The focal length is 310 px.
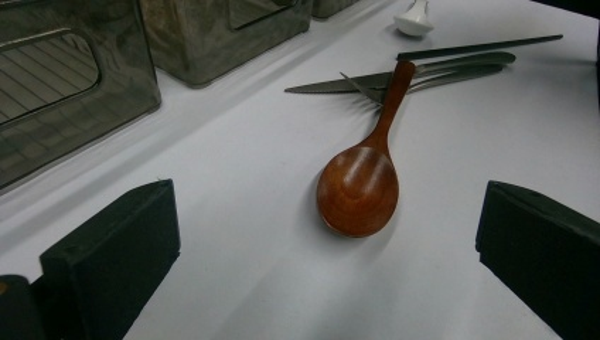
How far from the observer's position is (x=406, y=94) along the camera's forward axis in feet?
0.805

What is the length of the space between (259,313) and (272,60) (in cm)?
20.1

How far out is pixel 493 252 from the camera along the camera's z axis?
0.255 feet

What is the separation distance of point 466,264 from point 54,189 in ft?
0.692

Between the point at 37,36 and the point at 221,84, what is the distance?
112mm

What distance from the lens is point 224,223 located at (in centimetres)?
15.3

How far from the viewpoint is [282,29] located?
264mm

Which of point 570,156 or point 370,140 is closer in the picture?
point 370,140

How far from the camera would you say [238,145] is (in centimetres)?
18.9

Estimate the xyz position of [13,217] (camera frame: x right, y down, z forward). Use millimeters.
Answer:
(-133, 22, 142)

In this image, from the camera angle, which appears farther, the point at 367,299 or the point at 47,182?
the point at 47,182

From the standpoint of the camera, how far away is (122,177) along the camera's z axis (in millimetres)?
163

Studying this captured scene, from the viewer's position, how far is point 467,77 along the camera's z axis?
27.2 cm

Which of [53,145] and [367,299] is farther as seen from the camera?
[53,145]

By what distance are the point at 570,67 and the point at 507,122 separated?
0.158m

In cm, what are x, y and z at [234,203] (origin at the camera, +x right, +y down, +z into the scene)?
(-3.5, 1.7, 16.1)

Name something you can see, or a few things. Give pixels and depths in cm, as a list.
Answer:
- wooden spoon (361,184): 15.3 cm

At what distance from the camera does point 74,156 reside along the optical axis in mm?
169
